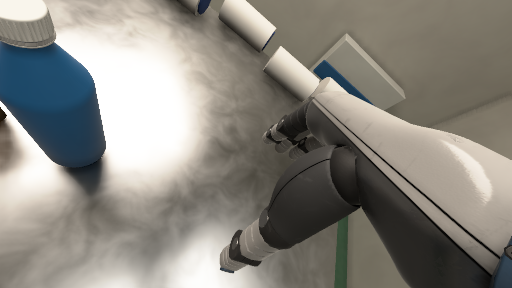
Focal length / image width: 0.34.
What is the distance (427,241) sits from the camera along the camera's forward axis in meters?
0.060

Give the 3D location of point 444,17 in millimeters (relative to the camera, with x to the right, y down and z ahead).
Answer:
(1127, -757, 1137)

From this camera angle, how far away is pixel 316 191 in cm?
9.9

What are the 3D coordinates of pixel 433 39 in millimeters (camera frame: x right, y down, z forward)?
(1144, -673, 1226)

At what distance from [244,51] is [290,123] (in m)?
0.490

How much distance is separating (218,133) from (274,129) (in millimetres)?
210

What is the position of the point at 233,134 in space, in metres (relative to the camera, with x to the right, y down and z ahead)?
(-0.052, -0.022, 0.442)

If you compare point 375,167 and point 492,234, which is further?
point 375,167

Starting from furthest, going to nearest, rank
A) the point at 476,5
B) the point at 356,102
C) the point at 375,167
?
the point at 476,5
the point at 356,102
the point at 375,167

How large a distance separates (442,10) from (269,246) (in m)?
1.699

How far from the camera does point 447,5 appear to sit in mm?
1098

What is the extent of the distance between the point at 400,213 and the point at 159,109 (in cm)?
40.1

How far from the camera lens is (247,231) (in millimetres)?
152

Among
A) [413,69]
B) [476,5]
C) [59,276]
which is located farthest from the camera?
[413,69]

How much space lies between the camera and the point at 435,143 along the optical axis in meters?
0.070

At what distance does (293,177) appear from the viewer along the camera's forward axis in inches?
4.31

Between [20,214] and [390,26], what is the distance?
1768 millimetres

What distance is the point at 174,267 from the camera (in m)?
0.281

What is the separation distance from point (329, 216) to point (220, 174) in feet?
0.992

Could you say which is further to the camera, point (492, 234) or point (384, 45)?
point (384, 45)

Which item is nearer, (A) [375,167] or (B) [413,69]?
(A) [375,167]

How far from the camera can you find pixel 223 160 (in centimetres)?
39.9

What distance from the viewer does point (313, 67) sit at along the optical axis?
1.525 metres
